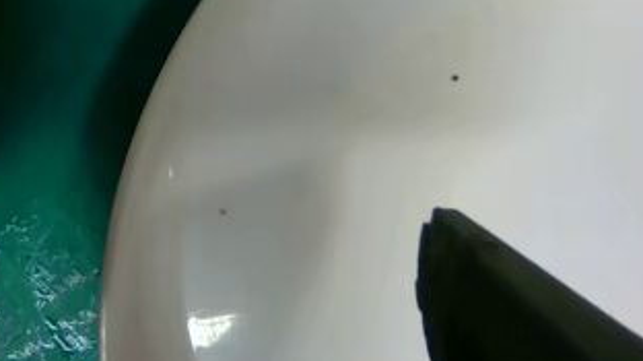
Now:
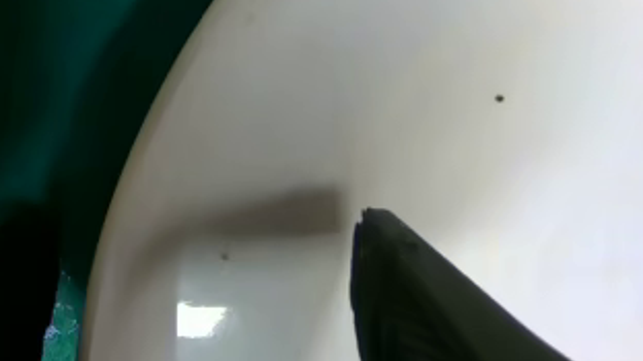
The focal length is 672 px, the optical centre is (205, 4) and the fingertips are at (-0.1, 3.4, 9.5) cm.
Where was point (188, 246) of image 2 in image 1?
[190, 203]
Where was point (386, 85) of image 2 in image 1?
[355, 65]
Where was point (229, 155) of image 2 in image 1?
[224, 123]
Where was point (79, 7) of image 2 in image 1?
[98, 3]
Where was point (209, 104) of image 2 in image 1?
[208, 78]
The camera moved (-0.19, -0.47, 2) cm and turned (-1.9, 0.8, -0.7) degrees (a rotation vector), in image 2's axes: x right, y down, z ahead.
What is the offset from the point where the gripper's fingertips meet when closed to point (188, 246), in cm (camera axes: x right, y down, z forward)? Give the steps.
In image 1: (190, 203)
Lens distortion: small
With the camera's turn undone = (190, 203) rotated by (1.9, -0.8, 0.7) degrees = (179, 179)
Disparity in y = 179 - 246 = -67 px
Pixels from centre = 179 - 4 = 175 px
Depth = (focal length × move down - pixels from centre × move ahead) / disparity = (672 × (-0.47) - 175 × 2) / (-67) = (-315.84 - 350) / (-67) = -665.84 / (-67) = 9.9 cm
Right of the camera = (x - centre x) × depth / focal length = (188 - 205) × 9.9 / 672 = -0.3 cm
Down from the camera = (y - centre y) × depth / focal length = (246 - 4) × 9.9 / 672 = 3.6 cm
Offset = (right, down, depth) - fingertips = (-0.3, 3.6, 9.9) - (-0.1, 3.4, 9.5) = (-0.2, 0.2, 0.4) cm
Would closing now pinch that exact spot? yes
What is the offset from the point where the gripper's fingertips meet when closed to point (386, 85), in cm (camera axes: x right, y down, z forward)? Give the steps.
In image 1: (355, 65)
Lens distortion: small
With the camera's turn undone = (355, 65) rotated by (1.9, -0.8, 0.7) degrees = (344, 44)
Disparity in x = 344 - 386 = -42 px
Pixels from centre = 344 - 205 = 139 px
Depth = (focal length × move right - pixels from centre × move ahead) / disparity = (672 × (-0.19) - 139 × 2) / (-42) = (-127.68 - 278) / (-42) = -405.68 / (-42) = 9.7 cm
Right of the camera = (x - centre x) × depth / focal length = (386 - 205) × 9.7 / 672 = 2.6 cm
Down from the camera = (y - centre y) × depth / focal length = (85 - 4) × 9.7 / 672 = 1.2 cm
Offset = (right, down, depth) - fingertips = (2.6, 1.2, 9.7) - (-0.1, 3.4, 9.5) = (2.7, -2.2, 0.2) cm
Would closing now pinch that exact spot? no
